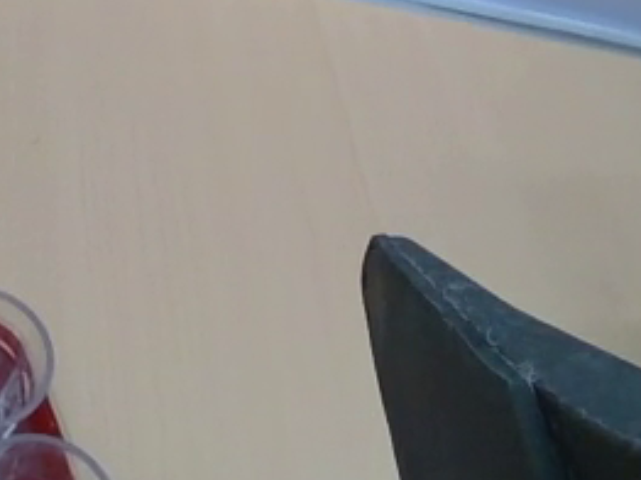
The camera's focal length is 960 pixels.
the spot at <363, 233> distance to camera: 601 millimeters
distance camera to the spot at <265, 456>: 479 millimeters
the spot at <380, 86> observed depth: 698 millimeters
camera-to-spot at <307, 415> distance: 504 millimeters
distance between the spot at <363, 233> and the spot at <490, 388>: 505 millimeters
